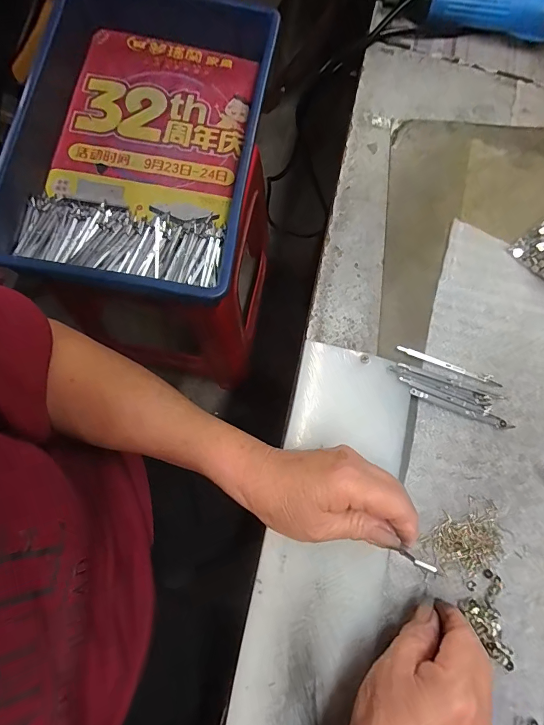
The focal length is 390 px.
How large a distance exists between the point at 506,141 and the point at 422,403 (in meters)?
0.275

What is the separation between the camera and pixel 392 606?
0.287 metres

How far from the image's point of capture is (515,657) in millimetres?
287

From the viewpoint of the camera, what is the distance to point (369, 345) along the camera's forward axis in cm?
33.1

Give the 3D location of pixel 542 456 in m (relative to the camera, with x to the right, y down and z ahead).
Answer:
(0.225, 0.078, 0.320)

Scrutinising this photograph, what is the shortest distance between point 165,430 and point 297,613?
16.2cm

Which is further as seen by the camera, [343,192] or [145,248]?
[145,248]

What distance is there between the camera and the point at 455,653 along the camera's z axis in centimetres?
22.8

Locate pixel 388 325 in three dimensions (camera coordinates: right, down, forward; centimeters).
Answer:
(10.1, -3.2, 33.4)

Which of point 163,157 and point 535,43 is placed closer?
point 535,43

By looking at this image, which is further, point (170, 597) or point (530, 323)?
point (170, 597)

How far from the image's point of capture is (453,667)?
0.724 ft

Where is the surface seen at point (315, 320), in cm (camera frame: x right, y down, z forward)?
(3.8, -3.6, 33.1)

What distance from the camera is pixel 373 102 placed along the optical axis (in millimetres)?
368

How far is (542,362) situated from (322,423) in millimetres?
201

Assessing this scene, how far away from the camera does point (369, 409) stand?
313 mm

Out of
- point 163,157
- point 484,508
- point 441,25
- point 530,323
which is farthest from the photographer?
point 163,157

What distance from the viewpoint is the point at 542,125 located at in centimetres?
38.2

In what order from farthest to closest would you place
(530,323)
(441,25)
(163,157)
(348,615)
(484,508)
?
(163,157) > (441,25) > (530,323) > (484,508) > (348,615)

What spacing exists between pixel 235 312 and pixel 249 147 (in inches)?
8.32

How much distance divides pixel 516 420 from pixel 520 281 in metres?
0.125

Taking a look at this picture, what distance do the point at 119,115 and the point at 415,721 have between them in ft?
2.241

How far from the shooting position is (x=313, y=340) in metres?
0.326
